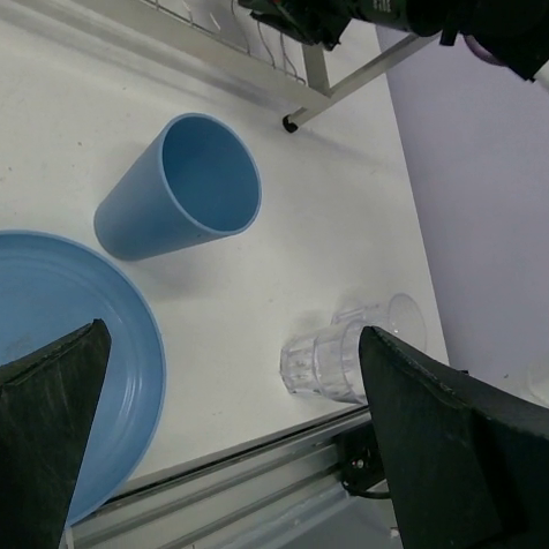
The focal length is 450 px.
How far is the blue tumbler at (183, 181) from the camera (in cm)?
36.2
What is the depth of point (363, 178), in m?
0.70
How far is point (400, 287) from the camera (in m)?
0.70
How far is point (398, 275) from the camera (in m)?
0.71
